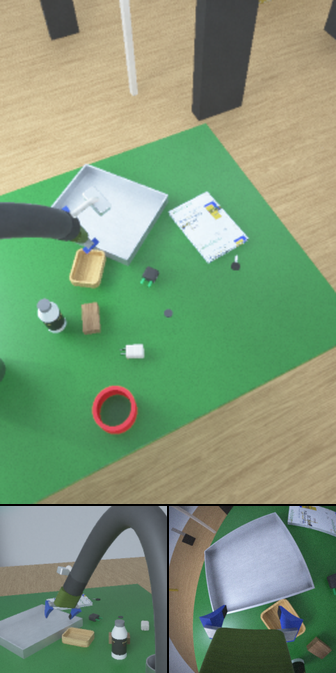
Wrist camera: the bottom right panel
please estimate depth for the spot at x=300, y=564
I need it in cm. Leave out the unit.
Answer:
19.3
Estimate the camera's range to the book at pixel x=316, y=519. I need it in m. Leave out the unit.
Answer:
0.157
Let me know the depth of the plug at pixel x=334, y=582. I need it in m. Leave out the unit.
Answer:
0.140
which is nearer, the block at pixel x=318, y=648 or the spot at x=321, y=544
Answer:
block at pixel x=318, y=648
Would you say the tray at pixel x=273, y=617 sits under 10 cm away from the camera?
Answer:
no
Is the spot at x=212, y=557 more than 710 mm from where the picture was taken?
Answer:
no
